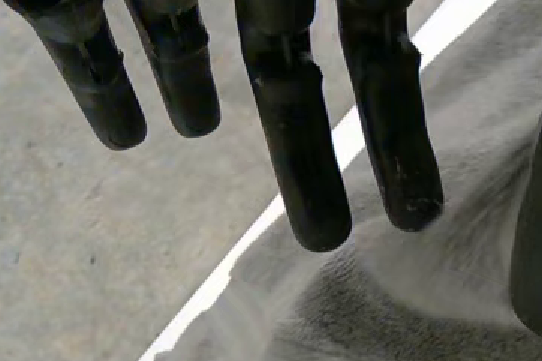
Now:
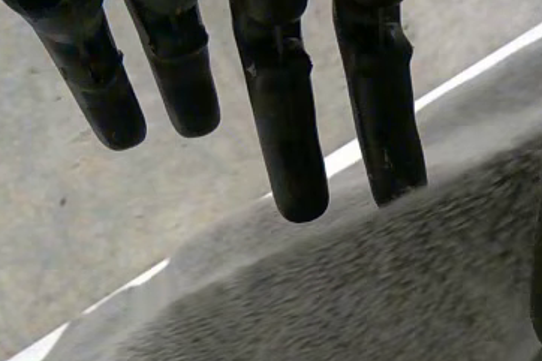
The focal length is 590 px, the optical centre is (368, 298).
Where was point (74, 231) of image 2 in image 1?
[111, 284]
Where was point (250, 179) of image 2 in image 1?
[256, 186]
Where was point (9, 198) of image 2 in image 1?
[44, 271]
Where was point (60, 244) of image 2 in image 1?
[102, 300]
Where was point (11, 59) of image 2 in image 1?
[6, 139]
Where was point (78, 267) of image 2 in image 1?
[125, 316]
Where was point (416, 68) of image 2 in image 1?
hidden
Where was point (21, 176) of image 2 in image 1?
[48, 246]
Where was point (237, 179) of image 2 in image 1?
[244, 191]
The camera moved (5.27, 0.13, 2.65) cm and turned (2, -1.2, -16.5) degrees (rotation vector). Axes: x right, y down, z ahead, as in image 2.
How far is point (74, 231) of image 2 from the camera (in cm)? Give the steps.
In image 1: (111, 284)
Lens distortion: small
Without the rotation = (111, 284) rotated by (-2, 1.2, 16.5) degrees = (137, 234)
Shift in x = 137 - 74 = 63 px
Pixels from centre = 137 - 368 = -231 px
Depth = (focal length * move right - pixels from centre * move ahead) / shift = (590 * 5.27 - (-231) * 2.65) / 63 = (3109.3 - (-612.15)) / 63 = 3721.45 / 63 = 59.1 cm
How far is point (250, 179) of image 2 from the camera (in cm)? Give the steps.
In image 1: (256, 186)
Lens distortion: small
Without the rotation = (256, 186) rotated by (-2, 1.2, 16.5) degrees = (302, 182)
Shift in x = 302 - 250 = 52 px
Pixels from centre = 302 - 368 = -66 px
Depth = (focal length * move right - pixels from centre * move ahead) / shift = (590 * 5.27 - (-66) * 2.65) / 52 = (3109.3 - (-174.9)) / 52 = 3284.2 / 52 = 63.2 cm
